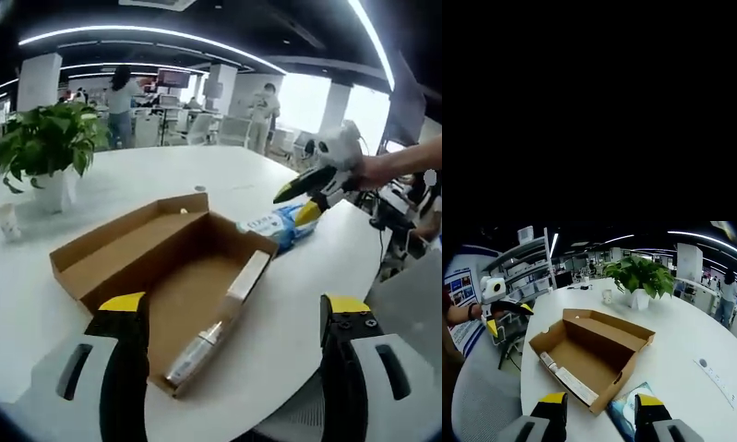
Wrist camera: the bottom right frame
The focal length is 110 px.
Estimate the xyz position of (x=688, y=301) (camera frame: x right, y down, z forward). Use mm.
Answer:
(3319, -1183, 2567)

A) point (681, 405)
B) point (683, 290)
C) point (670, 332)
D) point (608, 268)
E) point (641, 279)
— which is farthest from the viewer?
point (683, 290)

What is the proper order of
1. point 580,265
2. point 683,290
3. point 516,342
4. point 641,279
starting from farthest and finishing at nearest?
point 580,265
point 683,290
point 516,342
point 641,279

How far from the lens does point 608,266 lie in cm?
50.8

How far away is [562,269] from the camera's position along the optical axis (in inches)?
200.85

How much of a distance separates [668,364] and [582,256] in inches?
250.89

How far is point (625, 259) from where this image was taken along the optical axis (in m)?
0.41

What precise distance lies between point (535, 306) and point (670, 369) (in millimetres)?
1125

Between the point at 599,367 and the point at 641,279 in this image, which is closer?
the point at 599,367

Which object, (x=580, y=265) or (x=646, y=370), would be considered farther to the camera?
(x=580, y=265)

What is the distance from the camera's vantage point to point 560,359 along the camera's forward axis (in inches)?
13.78

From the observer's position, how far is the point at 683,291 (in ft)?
8.70

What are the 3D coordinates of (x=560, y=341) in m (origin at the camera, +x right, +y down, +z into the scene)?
(-0.112, 0.038, 0.419)

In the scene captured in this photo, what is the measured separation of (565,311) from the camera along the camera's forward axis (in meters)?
0.41

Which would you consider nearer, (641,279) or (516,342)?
(641,279)

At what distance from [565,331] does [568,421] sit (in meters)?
0.31

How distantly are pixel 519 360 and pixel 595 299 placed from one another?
158.4cm

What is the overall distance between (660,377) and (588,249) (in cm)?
653.9

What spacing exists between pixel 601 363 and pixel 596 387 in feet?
0.27

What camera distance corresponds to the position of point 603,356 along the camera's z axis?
1.060ft

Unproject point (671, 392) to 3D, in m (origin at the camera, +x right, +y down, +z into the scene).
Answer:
(0.208, 0.152, 0.192)

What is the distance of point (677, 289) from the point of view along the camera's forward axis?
2.71 metres

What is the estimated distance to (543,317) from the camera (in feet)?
2.27
